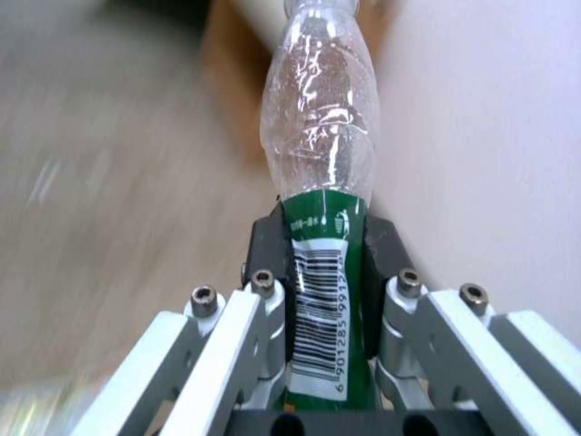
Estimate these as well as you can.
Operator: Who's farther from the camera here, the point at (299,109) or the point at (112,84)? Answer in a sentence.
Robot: The point at (112,84) is the more distant one.
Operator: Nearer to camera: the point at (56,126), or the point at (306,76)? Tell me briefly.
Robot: The point at (306,76), I think.
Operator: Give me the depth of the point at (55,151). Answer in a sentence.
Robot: I'd estimate 0.665 m.
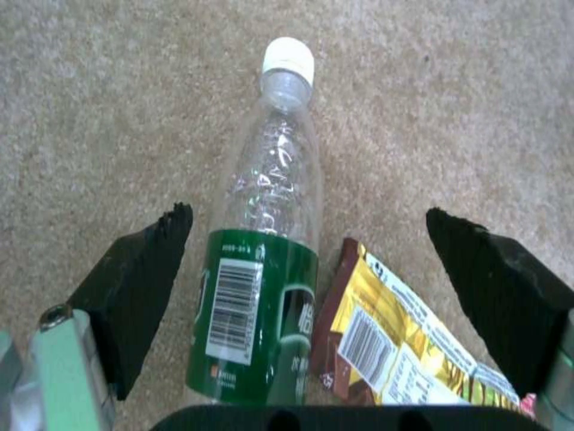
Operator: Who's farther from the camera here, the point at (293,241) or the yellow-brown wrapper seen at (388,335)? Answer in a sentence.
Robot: The yellow-brown wrapper seen at (388,335) is the more distant one.
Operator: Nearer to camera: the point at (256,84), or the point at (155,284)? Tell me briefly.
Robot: The point at (155,284), I think.
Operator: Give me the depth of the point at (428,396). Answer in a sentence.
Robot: I'd estimate 0.190 m.
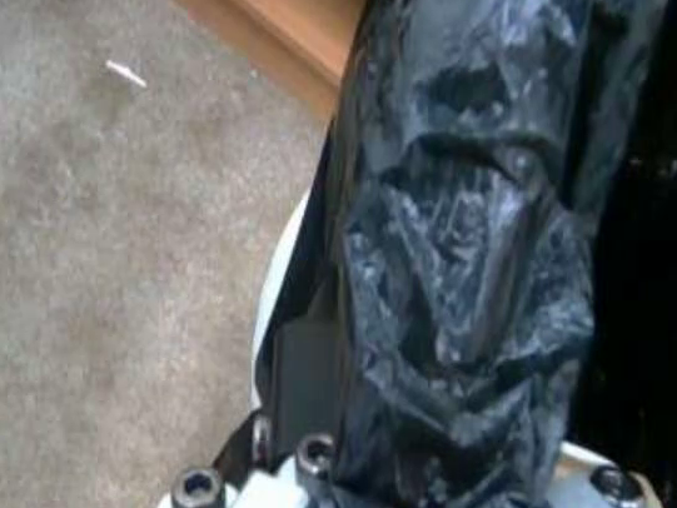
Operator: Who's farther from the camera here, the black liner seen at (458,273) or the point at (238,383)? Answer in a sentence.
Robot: The point at (238,383) is the more distant one.
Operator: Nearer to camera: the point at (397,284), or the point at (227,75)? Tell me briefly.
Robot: The point at (397,284), I think.
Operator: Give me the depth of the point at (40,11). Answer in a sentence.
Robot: I'd estimate 0.708 m.
